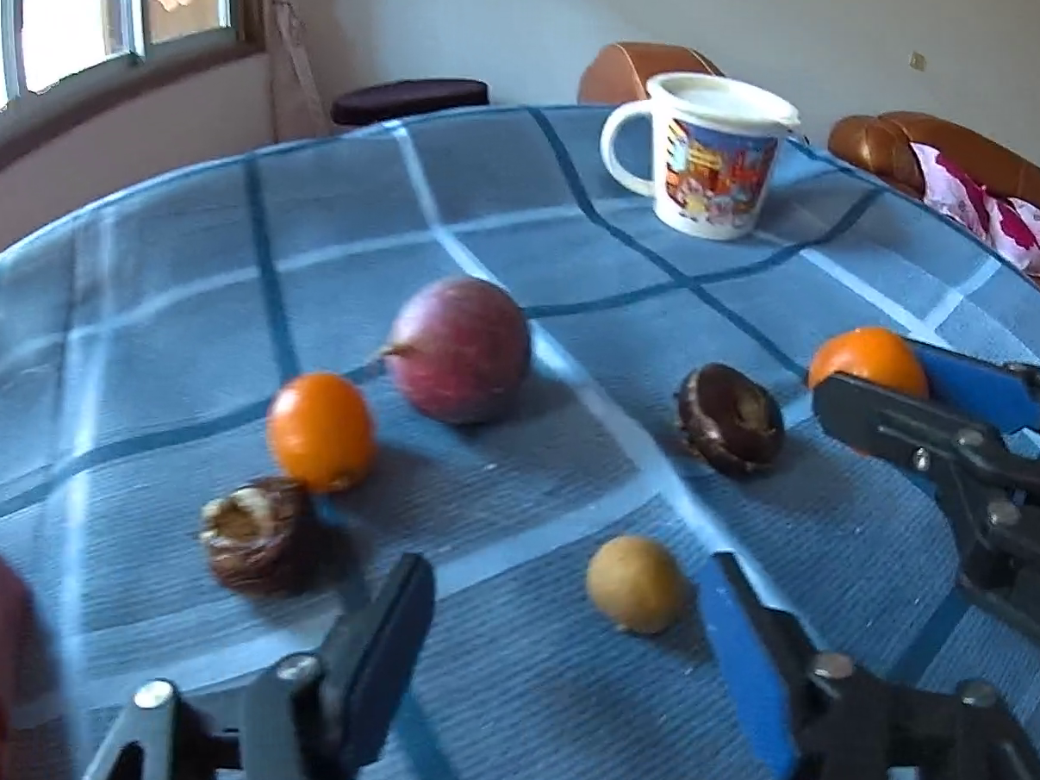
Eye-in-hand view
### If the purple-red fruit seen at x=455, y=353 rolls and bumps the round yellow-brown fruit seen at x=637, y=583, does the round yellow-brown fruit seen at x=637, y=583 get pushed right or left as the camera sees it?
Right.

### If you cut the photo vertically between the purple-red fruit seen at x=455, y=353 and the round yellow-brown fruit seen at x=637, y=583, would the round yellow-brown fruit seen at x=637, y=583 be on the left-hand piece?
No.

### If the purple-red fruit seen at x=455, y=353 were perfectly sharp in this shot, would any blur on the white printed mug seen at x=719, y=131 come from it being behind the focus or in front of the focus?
Behind the focus.

